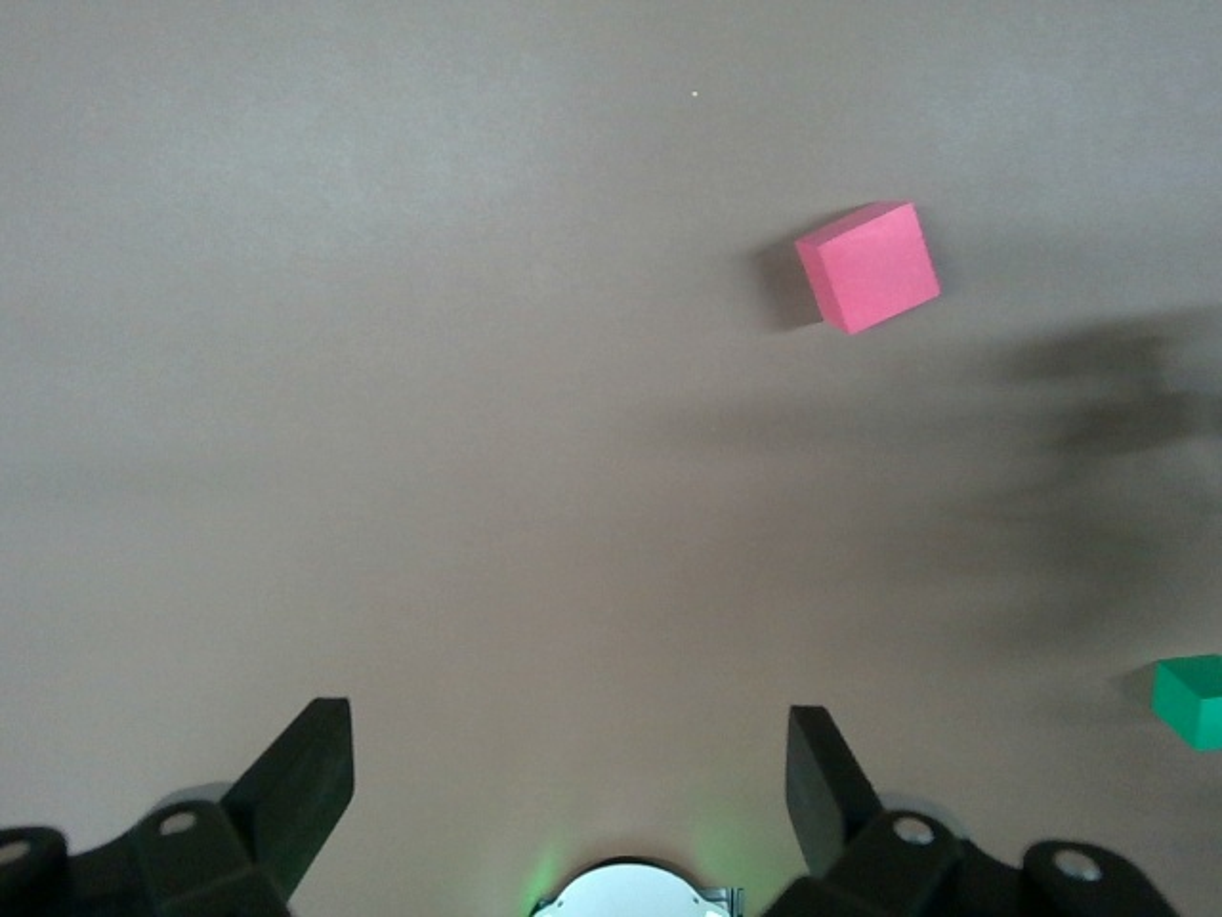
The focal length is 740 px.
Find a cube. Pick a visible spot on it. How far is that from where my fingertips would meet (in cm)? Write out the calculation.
Where the fingertips would meet: pixel (570, 746), depth ≈ 16.4 cm
Cube: pixel (867, 262), depth ≈ 44.1 cm
Forward = object depth − fingertip depth = 44.1 − 16.4 = 27.7 cm
Right of the fingertips ≈ 16.0 cm
Down from the fingertips ≈ -18.4 cm
Straight-line distance = √(forward² + right² + down²) = √(27.7² + 16.0² + (-18.4)²) = 36.9 cm
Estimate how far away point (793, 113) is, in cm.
46.8
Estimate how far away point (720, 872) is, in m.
0.683
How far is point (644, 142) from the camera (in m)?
0.474
